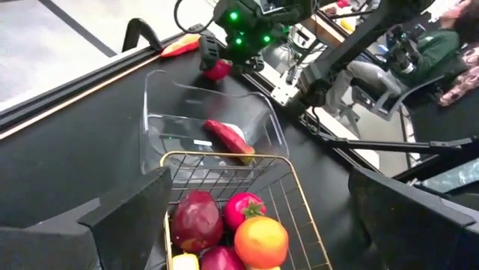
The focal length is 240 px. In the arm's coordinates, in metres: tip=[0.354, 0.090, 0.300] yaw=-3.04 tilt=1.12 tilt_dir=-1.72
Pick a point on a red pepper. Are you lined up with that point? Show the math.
Red pepper: at (235, 143)
Going straight down, the gripper lands: below the picture
Offset right in the picture ≈ 0.112 m
Offset up in the picture ≈ 0.259 m
Picture right, in the arm's axes = (cos(yaw), sin(yaw)) = (cos(-3.04), sin(-3.04)) = (-0.995, -0.101)
Picture up, in the arm's axes = (-sin(yaw), cos(yaw)) = (0.101, -0.995)
Move = offset right × picture right + offset up × picture up = 0.112 × (-0.995, -0.101) + 0.259 × (0.101, -0.995) = (-0.085, -0.269) m
Target = tip + move = (0.354, 0.090) + (-0.085, -0.269) = (0.269, -0.179) m
Distance to move = √((-0.085)² + (-0.269)²) = 0.282 m
Lined up (within 0.02 m)? 0.282 ≥ 0.02, so no
